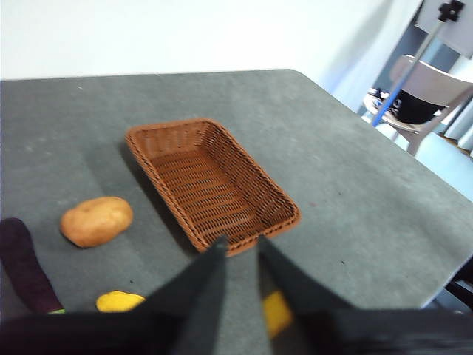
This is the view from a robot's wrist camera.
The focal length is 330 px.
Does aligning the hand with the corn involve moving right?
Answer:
no
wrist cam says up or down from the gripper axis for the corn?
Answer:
down
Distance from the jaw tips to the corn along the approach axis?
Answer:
7.9 inches
